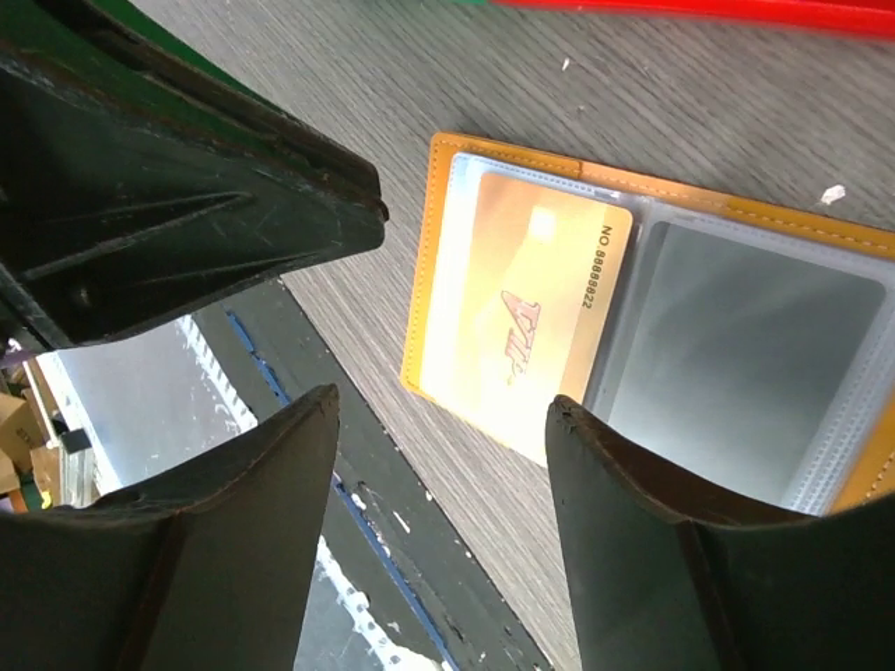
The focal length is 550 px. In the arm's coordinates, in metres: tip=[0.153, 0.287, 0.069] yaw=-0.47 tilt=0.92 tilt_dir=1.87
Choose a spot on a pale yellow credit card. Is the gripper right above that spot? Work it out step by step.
Pale yellow credit card: pixel (526, 273)
Where the gripper would land: (535, 361)
Error right in the picture ≈ -0.005 m
Error up in the picture ≈ 0.029 m
Picture right, in the arm's axes = (cos(yaw), sin(yaw)) = (cos(-0.47), sin(-0.47)) = (0.892, -0.453)
Picture up, in the arm's axes = (-sin(yaw), cos(yaw)) = (0.453, 0.892)
Move = error right × picture right + error up × picture up = -0.005 × (0.892, -0.453) + 0.029 × (0.453, 0.892) = (0.009, 0.028) m
New position = tip + move = (0.153, 0.287) + (0.009, 0.028) = (0.162, 0.315) m
Length of the move = √(0.009² + 0.028²) = 0.029 m
Lined up (within 0.02 m)? 0.029 ≥ 0.02, so no
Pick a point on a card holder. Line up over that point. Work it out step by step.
Card holder: pixel (734, 350)
Where the gripper would land: (535, 361)
Error right in the picture ≈ 0.059 m
Error up in the picture ≈ 0.016 m
Picture right, in the arm's axes = (cos(yaw), sin(yaw)) = (cos(-0.47), sin(-0.47)) = (0.892, -0.453)
Picture up, in the arm's axes = (-sin(yaw), cos(yaw)) = (0.453, 0.892)
Move = error right × picture right + error up × picture up = 0.059 × (0.892, -0.453) + 0.016 × (0.453, 0.892) = (0.060, -0.012) m
New position = tip + move = (0.153, 0.287) + (0.060, -0.012) = (0.213, 0.275) m
Length of the move = √(0.060² + (-0.012)²) = 0.061 m
Lined up already (within 0.02 m)? 0.061 ≥ 0.02, so no
